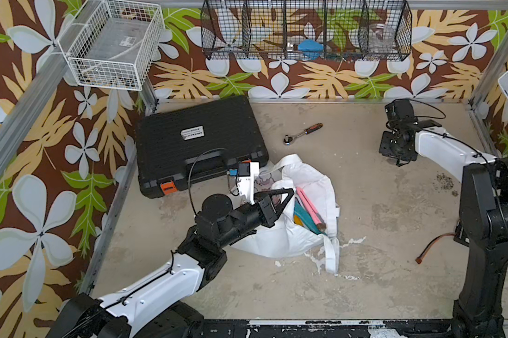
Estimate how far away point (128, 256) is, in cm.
88.9
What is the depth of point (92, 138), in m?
0.920
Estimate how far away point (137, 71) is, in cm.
78.3
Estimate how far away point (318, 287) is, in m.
0.833
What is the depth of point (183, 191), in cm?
99.8
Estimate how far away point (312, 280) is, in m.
0.846
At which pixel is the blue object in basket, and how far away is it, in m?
(312, 49), 0.961 m
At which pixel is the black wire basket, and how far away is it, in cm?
(250, 30), 100.7 cm
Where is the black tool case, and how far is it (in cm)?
(176, 147), 99.6 cm
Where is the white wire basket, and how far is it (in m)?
(114, 42), 0.865 m
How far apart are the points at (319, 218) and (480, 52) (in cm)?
76.2
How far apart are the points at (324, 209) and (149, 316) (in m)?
0.529
